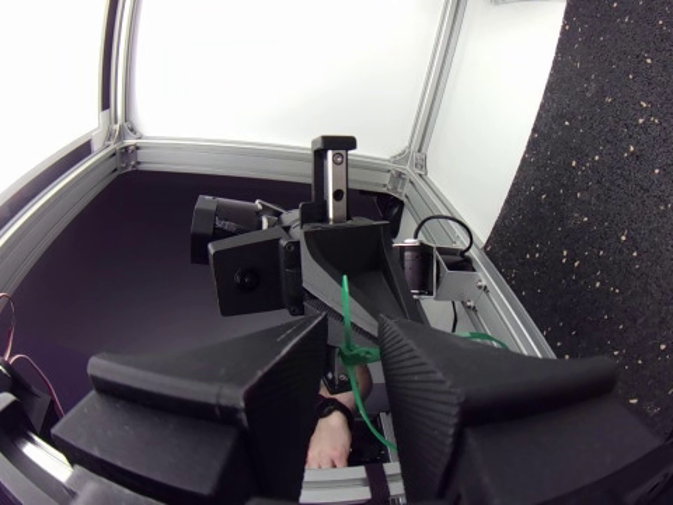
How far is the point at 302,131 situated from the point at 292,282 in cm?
61.3

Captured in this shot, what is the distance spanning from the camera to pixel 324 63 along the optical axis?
0.624 m

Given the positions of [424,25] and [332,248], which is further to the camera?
[424,25]

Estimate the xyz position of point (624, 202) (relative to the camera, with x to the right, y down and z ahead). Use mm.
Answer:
(282, -45, 215)

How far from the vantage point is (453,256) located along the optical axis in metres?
0.466

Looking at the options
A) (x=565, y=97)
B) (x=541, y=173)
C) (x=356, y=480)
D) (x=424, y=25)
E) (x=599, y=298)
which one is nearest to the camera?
(x=356, y=480)

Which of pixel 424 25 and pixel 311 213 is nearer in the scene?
pixel 311 213

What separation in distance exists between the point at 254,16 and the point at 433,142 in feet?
1.668

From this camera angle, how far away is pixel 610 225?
23.3cm

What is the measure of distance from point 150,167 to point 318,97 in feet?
1.456

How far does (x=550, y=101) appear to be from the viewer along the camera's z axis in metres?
0.310

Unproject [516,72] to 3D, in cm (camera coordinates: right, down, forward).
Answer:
(28.0, -28.2, 38.3)

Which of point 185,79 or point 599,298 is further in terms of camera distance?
point 185,79

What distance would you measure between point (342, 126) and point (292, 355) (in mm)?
723

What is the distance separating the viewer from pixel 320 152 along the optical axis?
0.169m

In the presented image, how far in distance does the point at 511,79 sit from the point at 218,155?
62.6 cm

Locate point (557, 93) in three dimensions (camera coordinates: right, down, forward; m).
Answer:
(0.278, -0.200, 0.295)

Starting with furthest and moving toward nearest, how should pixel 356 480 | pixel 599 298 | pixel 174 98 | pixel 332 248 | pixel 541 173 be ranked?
pixel 174 98
pixel 541 173
pixel 599 298
pixel 356 480
pixel 332 248

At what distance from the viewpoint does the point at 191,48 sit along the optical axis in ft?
1.840

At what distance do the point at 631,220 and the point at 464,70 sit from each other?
0.483 m

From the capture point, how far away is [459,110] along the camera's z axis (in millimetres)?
570

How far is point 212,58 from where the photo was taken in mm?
584

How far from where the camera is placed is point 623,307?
21.1cm
